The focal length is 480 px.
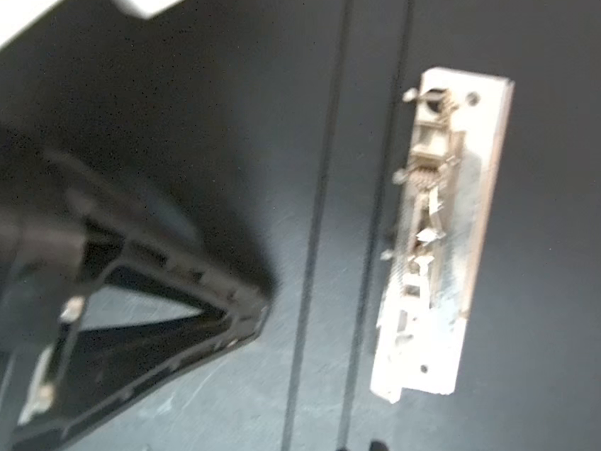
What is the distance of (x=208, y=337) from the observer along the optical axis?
0.15 metres

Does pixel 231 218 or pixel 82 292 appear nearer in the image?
pixel 82 292

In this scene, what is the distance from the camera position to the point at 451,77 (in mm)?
144

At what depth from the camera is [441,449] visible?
6.57 inches

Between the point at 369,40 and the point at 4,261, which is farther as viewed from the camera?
the point at 369,40

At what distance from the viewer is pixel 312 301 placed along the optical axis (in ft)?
0.54

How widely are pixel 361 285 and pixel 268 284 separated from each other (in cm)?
3.2

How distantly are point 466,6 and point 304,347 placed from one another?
11.8 cm

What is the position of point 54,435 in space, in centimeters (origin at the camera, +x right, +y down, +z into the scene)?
(-5.5, 4.5, 11.9)

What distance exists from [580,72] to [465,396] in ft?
0.35

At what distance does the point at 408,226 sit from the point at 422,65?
4.9 cm

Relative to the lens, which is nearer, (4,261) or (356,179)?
(4,261)

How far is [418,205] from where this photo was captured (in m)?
0.15

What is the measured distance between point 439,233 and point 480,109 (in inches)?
1.56

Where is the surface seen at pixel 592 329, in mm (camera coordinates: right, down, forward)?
(99, 33, 151)

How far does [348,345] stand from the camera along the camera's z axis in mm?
165

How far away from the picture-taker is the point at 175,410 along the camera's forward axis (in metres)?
0.18

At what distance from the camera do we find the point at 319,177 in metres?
0.16

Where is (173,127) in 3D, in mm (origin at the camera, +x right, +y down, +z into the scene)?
(-41, -31, 162)

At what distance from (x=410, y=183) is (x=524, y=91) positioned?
1.78 inches

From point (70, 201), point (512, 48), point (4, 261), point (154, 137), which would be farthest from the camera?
point (154, 137)

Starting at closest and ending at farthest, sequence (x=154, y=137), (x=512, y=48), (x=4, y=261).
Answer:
1. (x=4, y=261)
2. (x=512, y=48)
3. (x=154, y=137)

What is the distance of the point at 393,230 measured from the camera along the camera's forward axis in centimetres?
15.6
